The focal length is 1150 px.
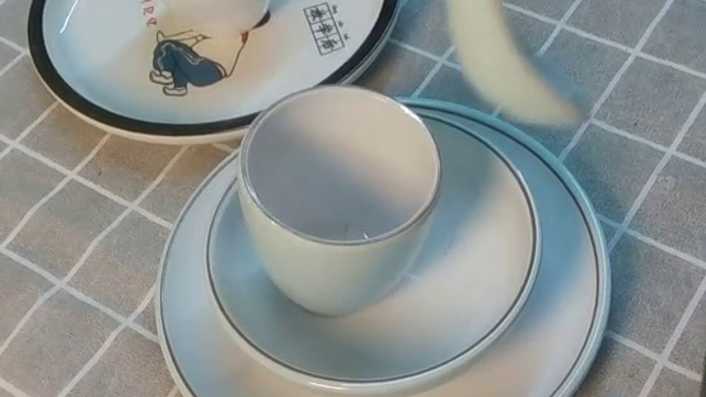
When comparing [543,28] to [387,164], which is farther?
[543,28]

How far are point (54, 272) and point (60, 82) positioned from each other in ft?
0.321

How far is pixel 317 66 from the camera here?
55.8 cm

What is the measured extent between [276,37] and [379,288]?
0.188 meters

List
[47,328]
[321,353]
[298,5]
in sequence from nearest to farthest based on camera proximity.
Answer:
[321,353] → [47,328] → [298,5]

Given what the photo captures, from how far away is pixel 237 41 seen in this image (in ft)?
1.893

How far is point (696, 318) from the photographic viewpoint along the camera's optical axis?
460mm

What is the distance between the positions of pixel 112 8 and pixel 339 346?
0.249 metres

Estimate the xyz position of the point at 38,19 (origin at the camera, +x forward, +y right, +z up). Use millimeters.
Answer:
(577, -159, 91)

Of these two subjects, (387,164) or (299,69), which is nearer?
(387,164)

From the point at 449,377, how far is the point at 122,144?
0.218 meters

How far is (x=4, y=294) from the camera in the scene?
505 millimetres

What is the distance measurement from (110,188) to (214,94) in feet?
0.224

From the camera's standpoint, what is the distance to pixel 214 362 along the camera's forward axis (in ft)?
1.486

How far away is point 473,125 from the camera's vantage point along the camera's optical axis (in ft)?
1.669

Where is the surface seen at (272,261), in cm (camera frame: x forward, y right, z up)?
(41.3, -2.9, -2.3)

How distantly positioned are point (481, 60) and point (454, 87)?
0.770 ft

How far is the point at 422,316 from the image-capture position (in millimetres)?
460

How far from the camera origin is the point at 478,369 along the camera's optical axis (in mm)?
445

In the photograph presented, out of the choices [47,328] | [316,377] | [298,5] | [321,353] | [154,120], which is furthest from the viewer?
[298,5]

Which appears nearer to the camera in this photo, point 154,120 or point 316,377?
point 316,377

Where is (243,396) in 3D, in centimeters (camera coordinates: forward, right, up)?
(44.4, -4.2, -7.5)

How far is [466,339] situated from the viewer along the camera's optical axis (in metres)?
0.447
